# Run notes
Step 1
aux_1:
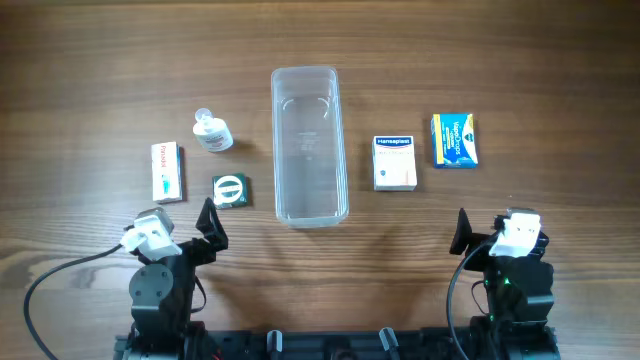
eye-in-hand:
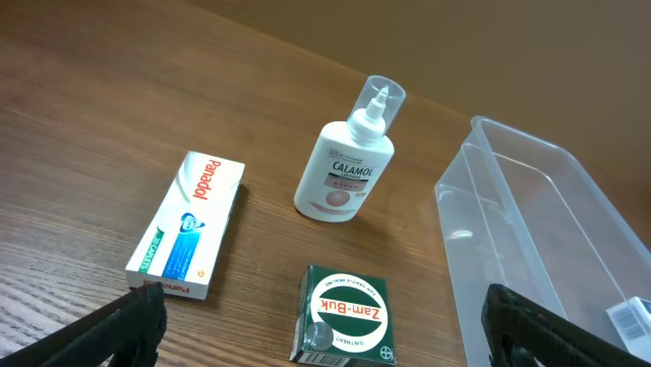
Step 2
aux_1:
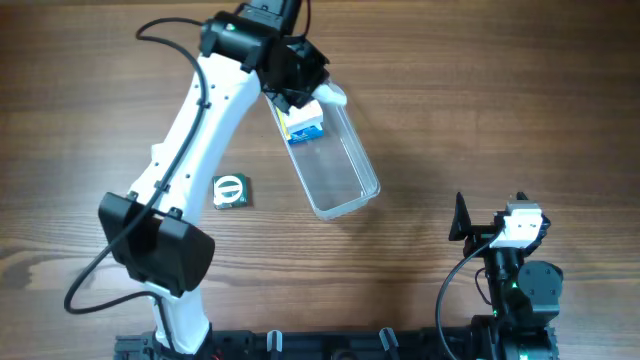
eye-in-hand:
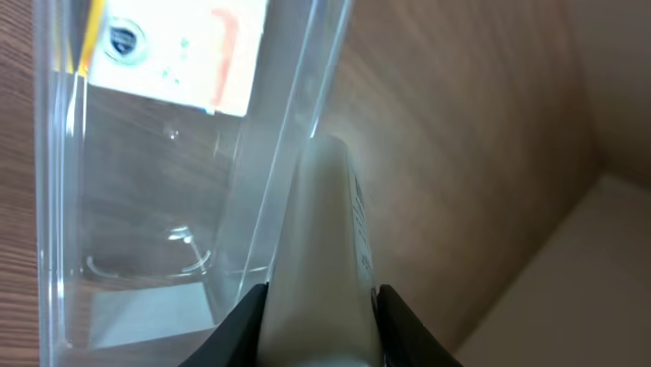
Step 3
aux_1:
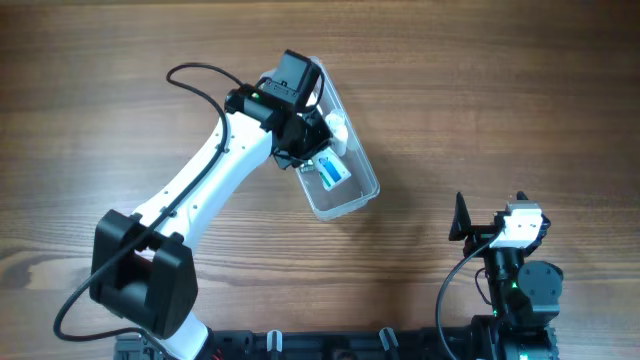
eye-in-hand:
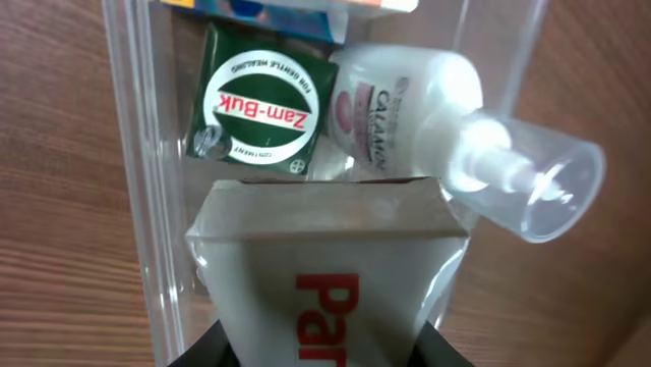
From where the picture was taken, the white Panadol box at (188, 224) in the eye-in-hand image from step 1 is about 234mm away.
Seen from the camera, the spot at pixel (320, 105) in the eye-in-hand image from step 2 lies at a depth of 310mm.
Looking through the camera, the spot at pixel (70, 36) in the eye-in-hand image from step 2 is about 204mm away.
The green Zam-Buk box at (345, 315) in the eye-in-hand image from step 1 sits 224mm from the camera.
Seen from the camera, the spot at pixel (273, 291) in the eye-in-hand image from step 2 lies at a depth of 79mm.
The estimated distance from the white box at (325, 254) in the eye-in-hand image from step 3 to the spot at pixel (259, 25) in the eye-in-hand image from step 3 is 122mm.
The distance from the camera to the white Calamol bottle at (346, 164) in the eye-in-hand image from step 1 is 260mm.
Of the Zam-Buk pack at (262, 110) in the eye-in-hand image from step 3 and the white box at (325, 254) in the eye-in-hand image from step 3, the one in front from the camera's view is the white box.
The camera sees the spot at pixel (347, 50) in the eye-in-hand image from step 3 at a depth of 167mm.
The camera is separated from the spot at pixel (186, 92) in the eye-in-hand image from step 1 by 385mm.
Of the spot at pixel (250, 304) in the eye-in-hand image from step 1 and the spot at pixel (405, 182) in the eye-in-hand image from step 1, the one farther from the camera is the spot at pixel (405, 182) in the eye-in-hand image from step 1.
